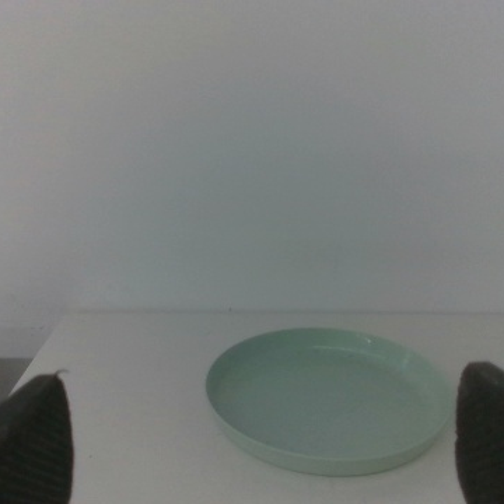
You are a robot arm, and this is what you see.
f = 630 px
Distance of the mint green bowl @ (332, 401) from the lens?
1) 94 cm
2) 50 cm
3) 177 cm
2) 50 cm
What lateral correction lines the TCP up with the mint green bowl @ (332, 401)?
1) left 7 cm
2) right 7 cm
2) right 7 cm
